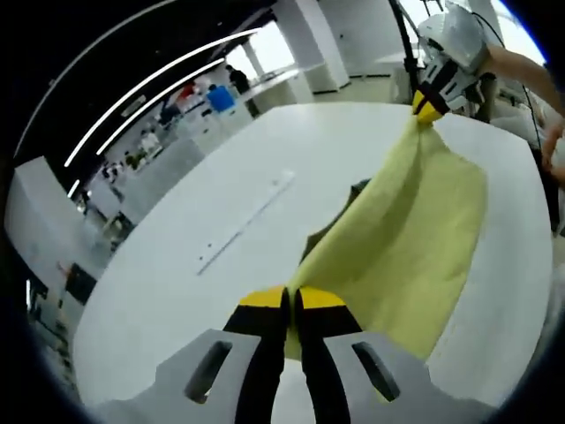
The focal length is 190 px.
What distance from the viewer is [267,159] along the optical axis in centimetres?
52.1

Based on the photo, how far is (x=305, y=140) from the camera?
0.513m

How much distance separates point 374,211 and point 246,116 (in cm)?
237.9

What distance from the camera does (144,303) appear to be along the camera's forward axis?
0.316m

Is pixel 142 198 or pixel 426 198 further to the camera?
pixel 142 198

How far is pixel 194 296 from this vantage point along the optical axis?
28.4 centimetres

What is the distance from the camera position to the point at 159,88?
4005mm

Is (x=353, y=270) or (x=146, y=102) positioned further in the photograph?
(x=146, y=102)

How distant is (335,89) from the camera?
336.2cm

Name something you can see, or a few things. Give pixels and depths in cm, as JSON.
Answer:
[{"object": "white desk", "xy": [221, 203], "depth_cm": 45.8}, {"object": "yellow garment", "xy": [415, 230], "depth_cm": 17.8}]

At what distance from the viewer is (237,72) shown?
3.640 meters

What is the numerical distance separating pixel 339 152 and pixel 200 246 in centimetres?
37.7

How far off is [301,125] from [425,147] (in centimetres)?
47.3

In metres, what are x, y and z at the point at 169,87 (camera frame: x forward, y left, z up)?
(4.184, 3.888, 3.913)

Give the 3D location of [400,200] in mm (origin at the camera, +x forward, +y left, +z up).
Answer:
(173, -116, 8)

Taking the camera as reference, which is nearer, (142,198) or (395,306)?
(395,306)

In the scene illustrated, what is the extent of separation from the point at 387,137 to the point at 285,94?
108.19 inches

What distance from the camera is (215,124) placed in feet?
6.351
